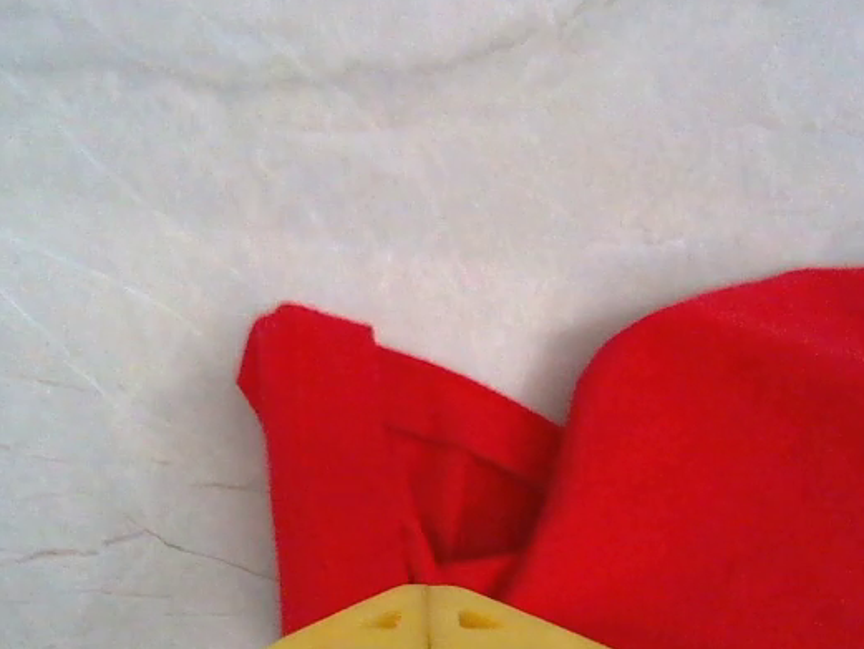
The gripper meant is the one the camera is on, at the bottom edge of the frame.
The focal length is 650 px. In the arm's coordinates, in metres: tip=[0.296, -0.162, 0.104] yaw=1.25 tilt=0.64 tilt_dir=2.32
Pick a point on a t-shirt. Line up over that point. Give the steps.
T-shirt: pixel (733, 507)
Spot straight below the gripper: (335, 551)
Error right in the picture ~ 0.109 m
Error up in the picture ~ 0.007 m
Picture right, in the arm's axes = (cos(yaw), sin(yaw)) = (cos(1.25), sin(1.25)) = (0.315, 0.949)
Picture up, in the arm's axes = (-sin(yaw), cos(yaw)) = (-0.949, 0.315)
Move = error right * picture right + error up * picture up = 0.109 * (0.315, 0.949) + 0.007 * (-0.949, 0.315) = (0.028, 0.106) m
Goal = tip + move = (0.296, -0.162) + (0.028, 0.106) = (0.324, -0.056) m
Distance to move = sqrt(0.028**2 + 0.106**2) = 0.110 m
Lined up already (within 0.02 m)? 0.110 >= 0.02, so no
